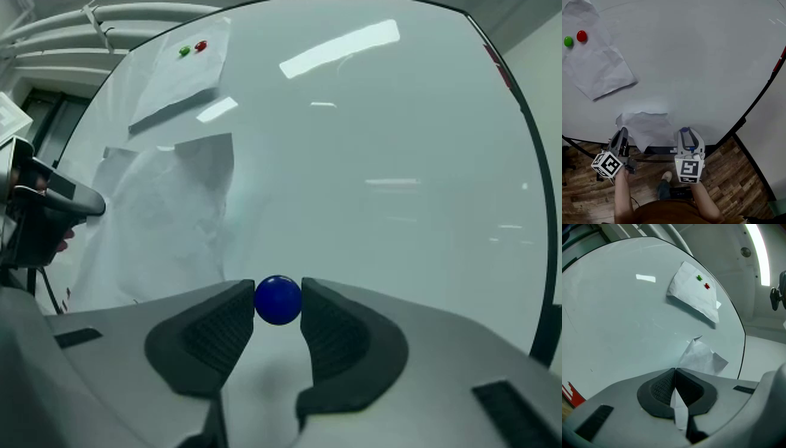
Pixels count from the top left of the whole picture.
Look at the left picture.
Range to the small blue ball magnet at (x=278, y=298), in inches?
Roughly 4.3 inches
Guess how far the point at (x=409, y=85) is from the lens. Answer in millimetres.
Roughly 140 millimetres
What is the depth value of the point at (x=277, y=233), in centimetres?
Roughly 15.1 centimetres
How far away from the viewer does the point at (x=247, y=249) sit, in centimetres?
Roughly 15.5 centimetres
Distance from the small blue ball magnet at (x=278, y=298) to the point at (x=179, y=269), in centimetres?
Roughly 11.4 centimetres
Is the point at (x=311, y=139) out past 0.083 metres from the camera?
Yes
